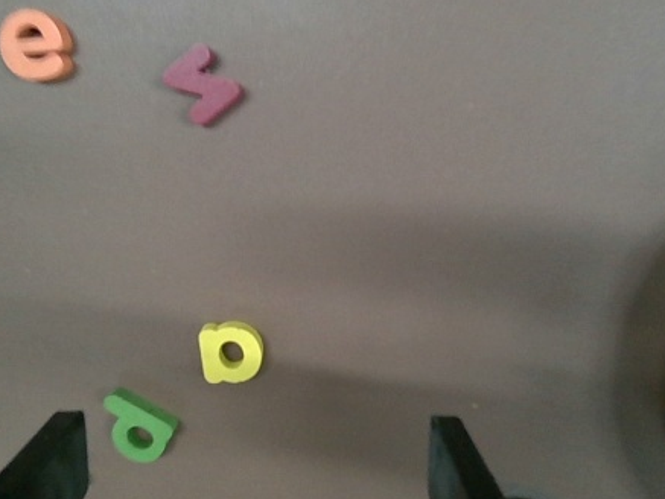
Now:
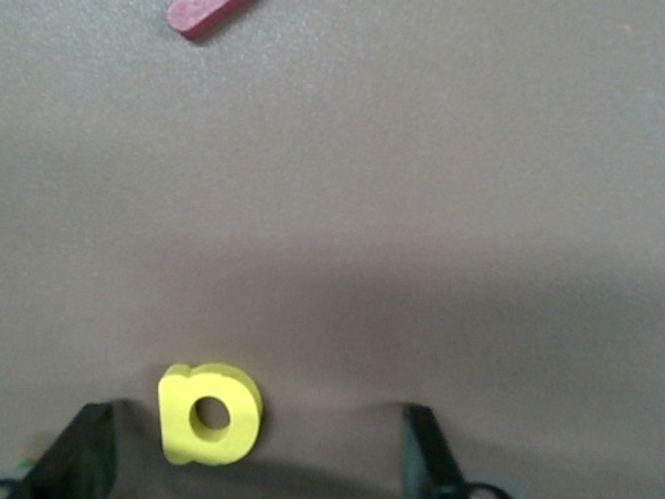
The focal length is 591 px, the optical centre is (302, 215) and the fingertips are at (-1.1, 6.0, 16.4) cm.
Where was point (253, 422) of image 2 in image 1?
[258, 357]
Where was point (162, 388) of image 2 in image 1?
[200, 338]
